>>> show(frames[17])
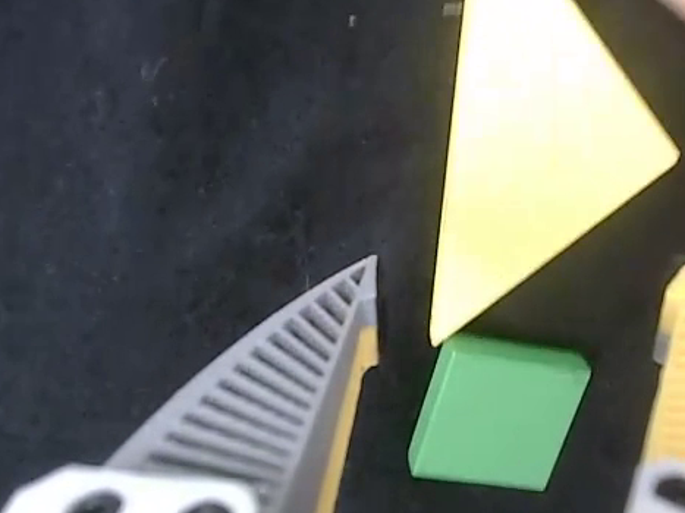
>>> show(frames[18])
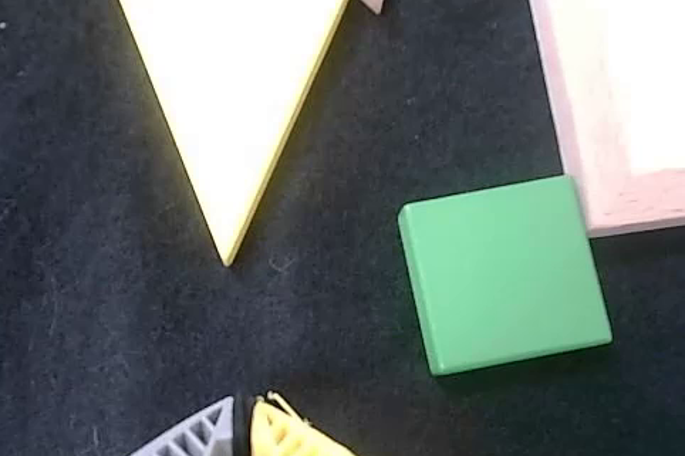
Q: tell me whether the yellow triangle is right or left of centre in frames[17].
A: right
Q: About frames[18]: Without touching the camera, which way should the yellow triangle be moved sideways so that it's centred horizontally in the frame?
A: right
